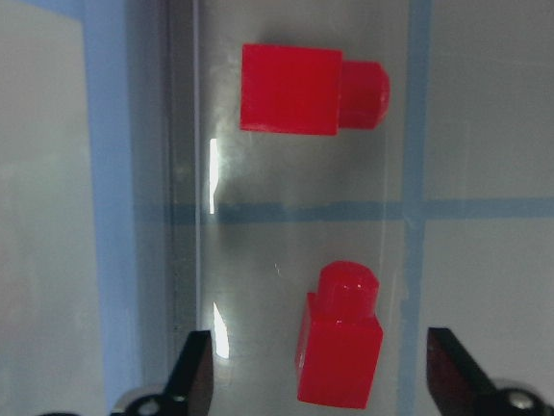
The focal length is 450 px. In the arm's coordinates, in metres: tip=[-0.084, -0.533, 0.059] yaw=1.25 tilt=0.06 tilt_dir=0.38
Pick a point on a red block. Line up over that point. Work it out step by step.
Red block: at (339, 349)
Where the gripper would land: (304, 281)
Gap right in the image ≈ 0.013 m
Gap up in the image ≈ -0.020 m
Image right, in the arm's axes = (cos(yaw), sin(yaw)) = (cos(1.25), sin(1.25)) = (0.315, 0.949)
Image up, in the arm's axes = (-sin(yaw), cos(yaw)) = (-0.949, 0.315)
Move = gap right × image right + gap up × image up = 0.013 × (0.315, 0.949) + (-0.020) × (-0.949, 0.315) = (0.023, 0.006) m
New position = tip + move = (-0.084, -0.533) + (0.023, 0.006) = (-0.061, -0.527) m
Length of the move = √(0.023² + 0.006²) = 0.024 m
Lined up before the move (within 0.02 m)? 0.024 ≥ 0.02, so no
